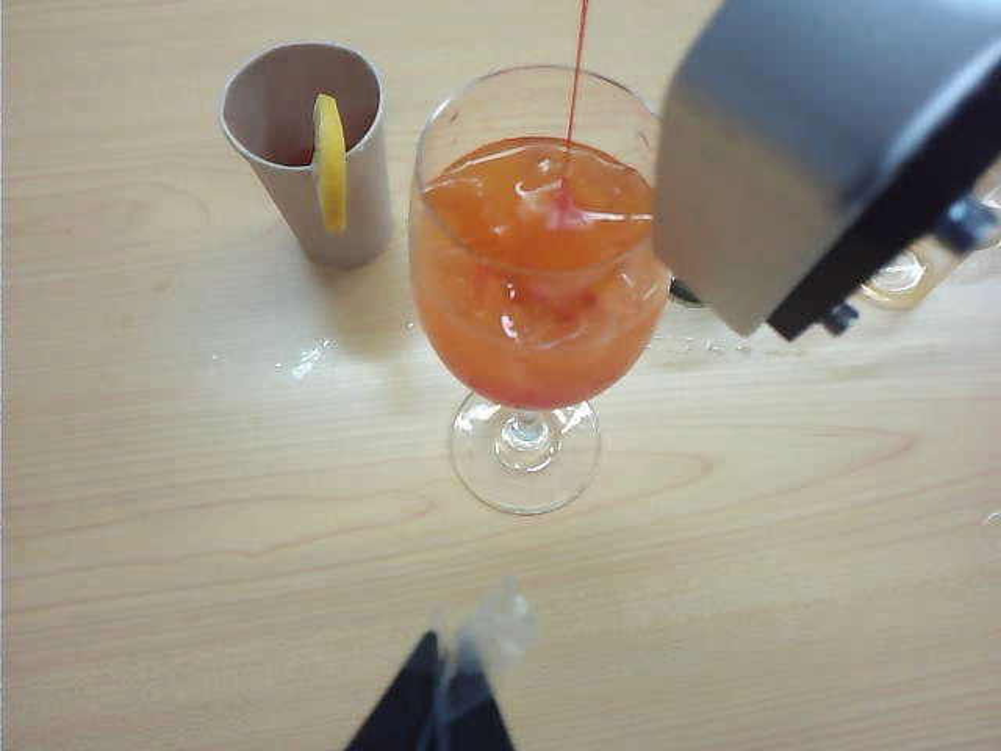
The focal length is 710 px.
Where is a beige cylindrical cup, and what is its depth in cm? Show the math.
Position in the image: (266, 110)
Edges: (298, 43), (310, 256)
Apparent size = sqrt((310 - 298)**2 + (256 - 43)**2) = 213 px
Physical size ~ 10.3 cm
Distance from the camera = focal length * physical size / apparent size = 710 * 10.3 / 213 = 34.3 cm
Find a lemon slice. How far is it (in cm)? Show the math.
Position in the image: (329, 132)
Edges: (330, 96), (330, 230)
Apparent size = 230 - 96 = 134 px
Physical size ~ 5.2 cm
Distance from the camera = focal length * physical size / apparent size = 710 * 5.2 / 134 = 27.6 cm
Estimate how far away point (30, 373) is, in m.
0.361
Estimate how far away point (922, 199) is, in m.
0.076
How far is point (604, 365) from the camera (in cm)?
19.5
